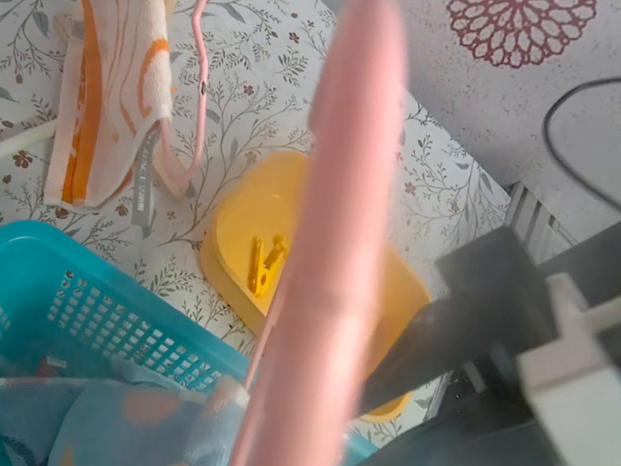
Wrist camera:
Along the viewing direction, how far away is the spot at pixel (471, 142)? I'd estimate 31.7 in.
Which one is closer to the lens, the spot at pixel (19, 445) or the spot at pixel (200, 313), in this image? The spot at pixel (19, 445).
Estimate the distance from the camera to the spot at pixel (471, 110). Roughly 30.5 in from the viewpoint.
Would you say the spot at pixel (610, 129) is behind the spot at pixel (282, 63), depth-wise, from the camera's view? yes
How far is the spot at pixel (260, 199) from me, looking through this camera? Its depth is about 20.2 in.
